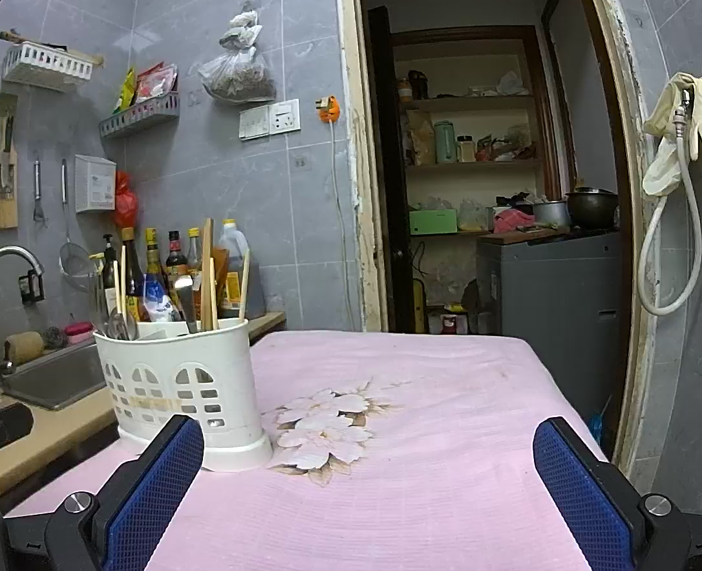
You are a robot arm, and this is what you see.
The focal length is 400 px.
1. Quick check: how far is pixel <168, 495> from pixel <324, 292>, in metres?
distance from pixel <168, 495> to pixel <324, 292> is roughly 0.914 metres
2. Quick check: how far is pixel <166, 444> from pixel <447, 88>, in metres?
distance from pixel <166, 444> to pixel <447, 88> is roughly 2.365 metres
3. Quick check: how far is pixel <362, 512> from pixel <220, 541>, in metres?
distance from pixel <362, 512> to pixel <220, 541> is roughly 0.104 metres
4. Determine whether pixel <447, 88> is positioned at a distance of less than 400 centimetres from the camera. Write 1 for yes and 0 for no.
1
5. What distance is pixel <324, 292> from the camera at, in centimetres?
From where the picture was taken, pixel <324, 292> is about 99.5 centimetres away.
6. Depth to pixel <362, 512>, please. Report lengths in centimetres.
Relative to the camera, pixel <362, 512> sits at a depth of 25.2 centimetres.
